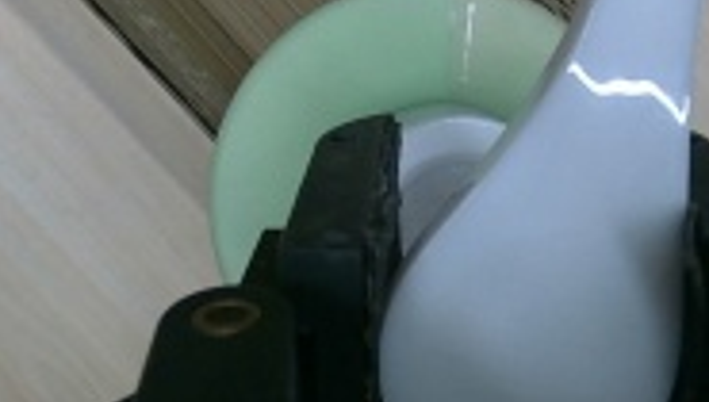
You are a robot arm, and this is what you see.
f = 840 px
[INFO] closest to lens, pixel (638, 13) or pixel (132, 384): pixel (638, 13)
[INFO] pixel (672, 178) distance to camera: 8.8cm
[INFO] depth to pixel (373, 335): 8.7cm
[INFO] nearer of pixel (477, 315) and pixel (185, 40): pixel (477, 315)
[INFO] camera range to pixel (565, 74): 9.0cm
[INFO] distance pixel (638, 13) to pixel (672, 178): 1.9cm
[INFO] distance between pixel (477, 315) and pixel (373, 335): 1.1cm
